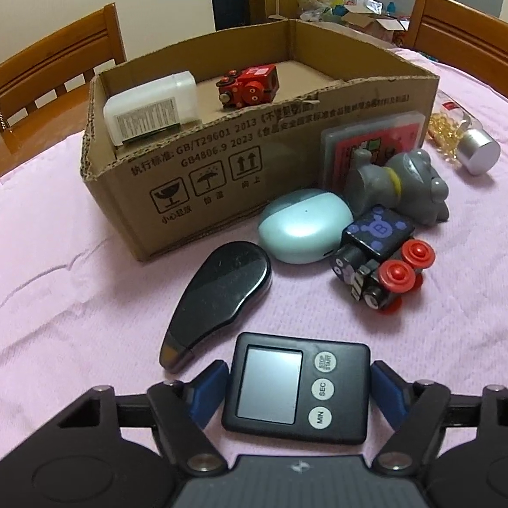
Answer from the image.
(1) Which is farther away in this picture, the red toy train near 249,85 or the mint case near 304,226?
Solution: the red toy train
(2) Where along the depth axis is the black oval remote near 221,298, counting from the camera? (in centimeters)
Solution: 17 cm
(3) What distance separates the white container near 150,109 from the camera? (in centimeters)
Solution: 21 cm
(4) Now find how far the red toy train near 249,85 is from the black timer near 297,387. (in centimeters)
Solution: 25 cm
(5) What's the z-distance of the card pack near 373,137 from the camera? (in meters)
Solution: 0.19 m
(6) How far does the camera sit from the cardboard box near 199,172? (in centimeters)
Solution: 16 cm
